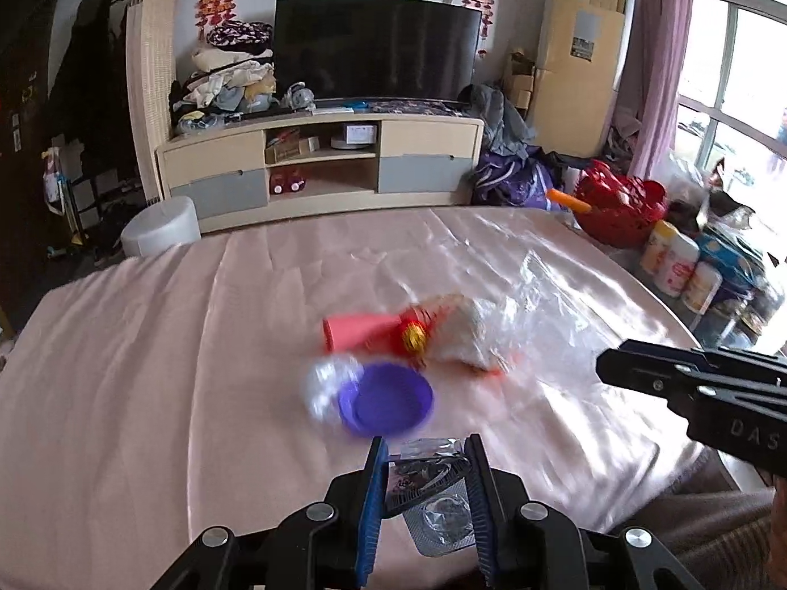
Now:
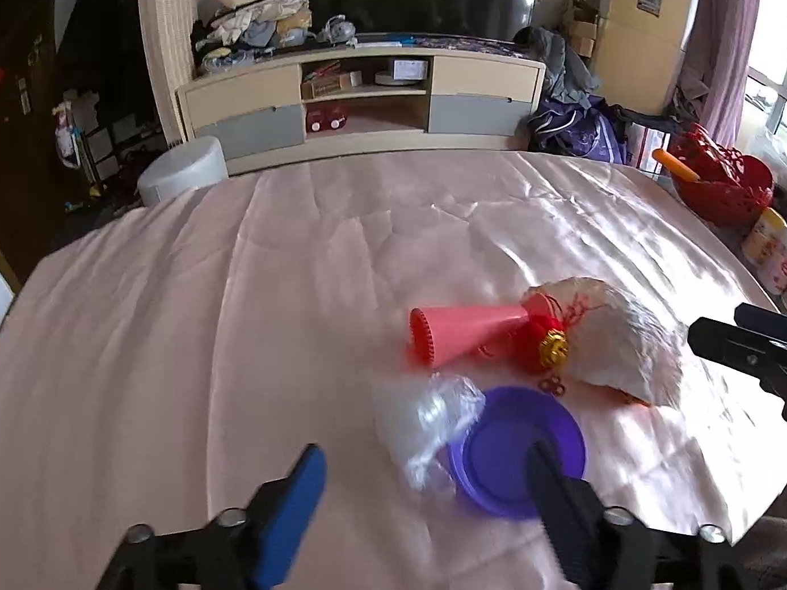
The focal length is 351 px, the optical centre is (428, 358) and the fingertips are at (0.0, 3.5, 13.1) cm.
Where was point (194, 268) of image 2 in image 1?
[183, 302]
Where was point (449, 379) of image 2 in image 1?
[341, 356]
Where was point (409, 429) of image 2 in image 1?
[312, 384]
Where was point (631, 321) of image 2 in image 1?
[473, 316]
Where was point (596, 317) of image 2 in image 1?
[450, 318]
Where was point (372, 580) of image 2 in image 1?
[286, 476]
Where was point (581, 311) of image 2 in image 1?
[441, 316]
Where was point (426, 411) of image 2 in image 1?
[322, 372]
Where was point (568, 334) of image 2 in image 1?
[430, 331]
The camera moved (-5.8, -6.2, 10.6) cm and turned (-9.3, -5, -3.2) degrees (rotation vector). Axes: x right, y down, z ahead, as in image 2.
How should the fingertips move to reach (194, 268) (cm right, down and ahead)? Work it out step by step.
Match in image 1: (183, 302)
Lens distortion: significant, but it mostly cancels in the depth
With the camera's turn undone = (183, 302) rotated by (9.3, 5, 3.2) degrees = (222, 234)
Shift in y = 234 - 268 = -34 px
Pixels from centre = 234 - 358 = -124 px
Depth = (focal length * move down - pixels from centre * move ahead) / shift = (351 * (-6.2) - (-124) * 10.6) / (-34) = (-2176.2 - (-1314.4)) / (-34) = -861.8 / (-34) = 25.3 cm
Right of the camera ≈ -20.9 cm
Down from the camera ≈ -8.1 cm
Offset = (right, down, depth) - fingertips = (-20.9, -8.1, 25.3) - (0.0, 3.5, 13.1) = (-20.9, -11.6, 12.2) cm
Between the fingers? no
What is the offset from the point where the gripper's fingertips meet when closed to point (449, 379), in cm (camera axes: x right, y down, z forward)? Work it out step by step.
Match in image 1: (341, 356)
Lens distortion: small
With the camera's turn undone = (341, 356) rotated by (9.3, 5, 3.2) degrees = (374, 295)
Shift in y = 295 - 379 = -84 px
Pixels from centre = 295 - 358 = -63 px
Depth = (focal length * move down - pixels from centre * move ahead) / shift = (351 * (-6.2) - (-63) * 10.6) / (-84) = (-2176.2 - (-667.8)) / (-84) = -1508.4 / (-84) = 18.0 cm
Right of the camera = (x - centre x) * depth / focal length = (449 - 428) * 18.0 / 351 = 1.1 cm
Down from the camera = (y - centre y) * depth / focal length = (379 - 358) * 18.0 / 351 = 1.1 cm
Offset = (right, down, depth) - fingertips = (1.1, 1.1, 18.0) - (0.0, 3.5, 13.1) = (1.1, -2.4, 4.9) cm
Between the fingers? no
